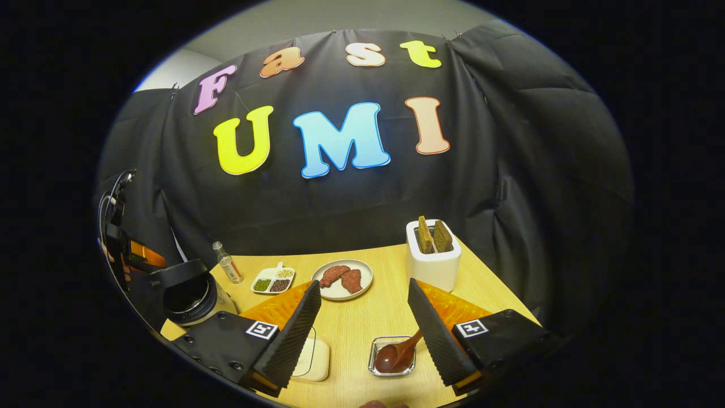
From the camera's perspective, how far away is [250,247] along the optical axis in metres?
0.761

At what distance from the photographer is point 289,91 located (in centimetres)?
57.7

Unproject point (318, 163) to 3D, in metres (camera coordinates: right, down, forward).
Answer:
(-0.182, -0.202, 0.684)

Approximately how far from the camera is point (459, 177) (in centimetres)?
75.6

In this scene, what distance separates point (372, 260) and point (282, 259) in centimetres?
40.0

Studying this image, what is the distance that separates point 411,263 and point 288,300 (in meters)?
0.384

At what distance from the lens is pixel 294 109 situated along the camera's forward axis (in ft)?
1.993

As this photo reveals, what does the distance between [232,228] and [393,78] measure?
1.103 m

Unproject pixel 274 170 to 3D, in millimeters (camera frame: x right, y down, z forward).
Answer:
(-371, -180, 675)

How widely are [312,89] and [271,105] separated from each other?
19.5 centimetres

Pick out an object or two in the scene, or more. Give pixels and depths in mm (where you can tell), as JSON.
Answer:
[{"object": "white toaster", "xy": [433, 258], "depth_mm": 379}, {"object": "small clear square container", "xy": [383, 371]}, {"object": "cooker", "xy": [189, 289]}, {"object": "pale flat tray", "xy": [314, 357]}]

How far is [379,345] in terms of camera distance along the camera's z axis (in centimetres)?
27.8

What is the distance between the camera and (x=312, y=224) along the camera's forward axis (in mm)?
754

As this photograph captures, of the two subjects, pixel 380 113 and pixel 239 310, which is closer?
pixel 239 310

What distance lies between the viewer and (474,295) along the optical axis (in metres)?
0.378

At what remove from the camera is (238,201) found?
0.693m

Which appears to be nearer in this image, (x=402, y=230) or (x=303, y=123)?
(x=303, y=123)
